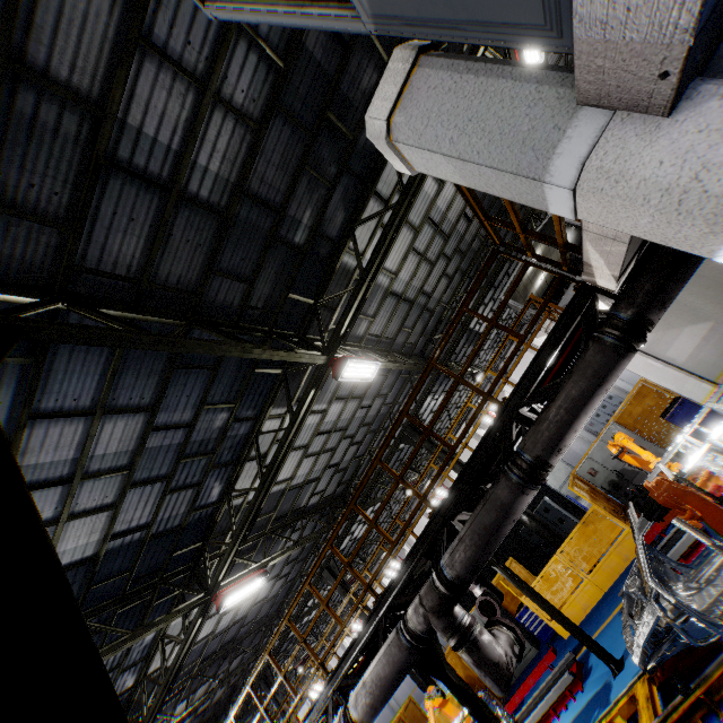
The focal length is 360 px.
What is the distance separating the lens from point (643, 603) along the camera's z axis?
6359mm

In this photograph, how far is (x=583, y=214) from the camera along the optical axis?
2.05 meters

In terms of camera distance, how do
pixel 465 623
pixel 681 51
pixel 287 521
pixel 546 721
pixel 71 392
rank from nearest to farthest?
pixel 681 51, pixel 465 623, pixel 71 392, pixel 546 721, pixel 287 521

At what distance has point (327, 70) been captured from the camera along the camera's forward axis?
19.7 feet

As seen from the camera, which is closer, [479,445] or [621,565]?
[479,445]

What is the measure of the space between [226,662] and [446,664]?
1690cm

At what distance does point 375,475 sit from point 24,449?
12543 millimetres

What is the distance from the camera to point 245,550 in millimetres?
12727

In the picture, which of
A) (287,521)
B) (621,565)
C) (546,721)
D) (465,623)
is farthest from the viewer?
(287,521)

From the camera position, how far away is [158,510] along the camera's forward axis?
8.30m

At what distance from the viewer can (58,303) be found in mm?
4695

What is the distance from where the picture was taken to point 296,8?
2.29 m

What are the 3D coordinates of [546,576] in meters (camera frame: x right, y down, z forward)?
(5.85, 6.81, 11.45)

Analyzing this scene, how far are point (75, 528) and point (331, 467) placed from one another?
8.62 m

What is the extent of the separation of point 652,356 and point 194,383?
469 inches

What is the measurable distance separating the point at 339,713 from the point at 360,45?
1128cm

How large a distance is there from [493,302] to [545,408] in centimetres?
1570

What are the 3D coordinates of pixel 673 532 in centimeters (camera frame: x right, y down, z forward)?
(712, 390, 824)

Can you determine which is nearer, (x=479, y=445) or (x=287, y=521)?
(x=479, y=445)

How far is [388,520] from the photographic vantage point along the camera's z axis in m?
27.7

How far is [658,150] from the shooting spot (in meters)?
1.59

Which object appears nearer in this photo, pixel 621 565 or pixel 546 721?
pixel 546 721

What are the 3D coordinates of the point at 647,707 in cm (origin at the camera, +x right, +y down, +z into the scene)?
(451, 546, 570)
